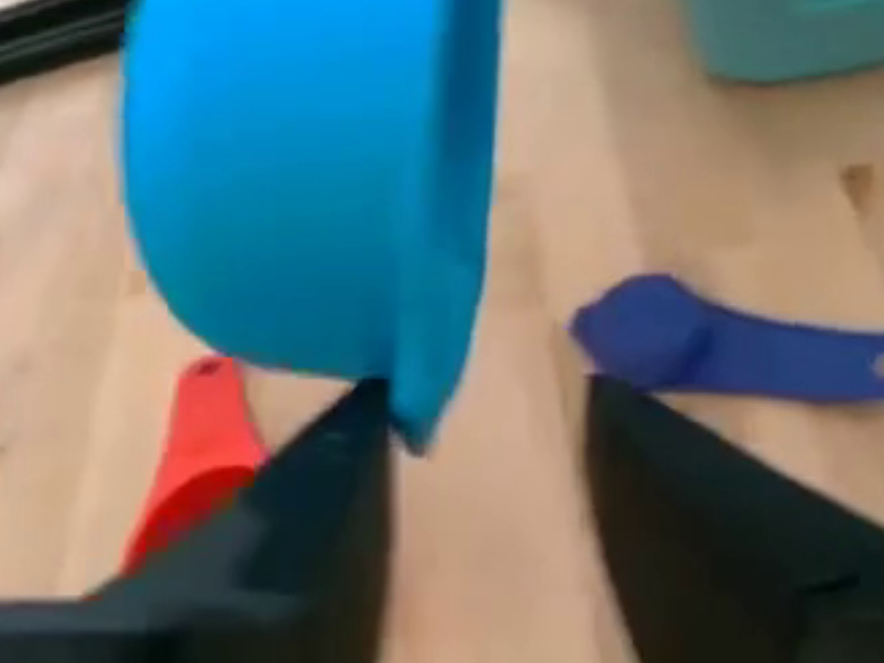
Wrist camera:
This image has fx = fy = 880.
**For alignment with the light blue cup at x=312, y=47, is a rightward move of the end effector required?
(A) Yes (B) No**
(B) No

